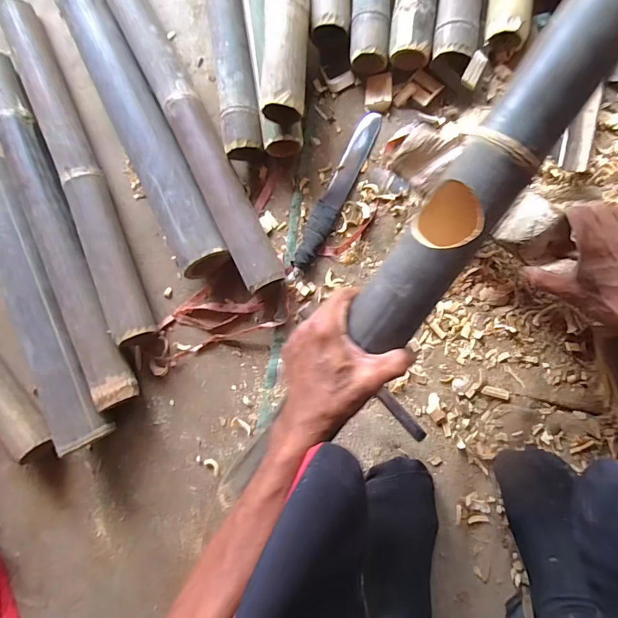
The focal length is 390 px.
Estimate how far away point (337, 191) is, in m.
0.56
